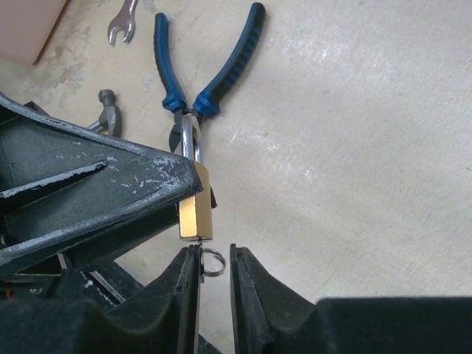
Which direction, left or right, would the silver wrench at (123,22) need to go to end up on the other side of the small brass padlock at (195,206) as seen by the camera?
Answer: Right
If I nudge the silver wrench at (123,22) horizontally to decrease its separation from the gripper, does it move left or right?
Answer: Right
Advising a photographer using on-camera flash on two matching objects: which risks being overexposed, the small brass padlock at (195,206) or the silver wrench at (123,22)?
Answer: The small brass padlock
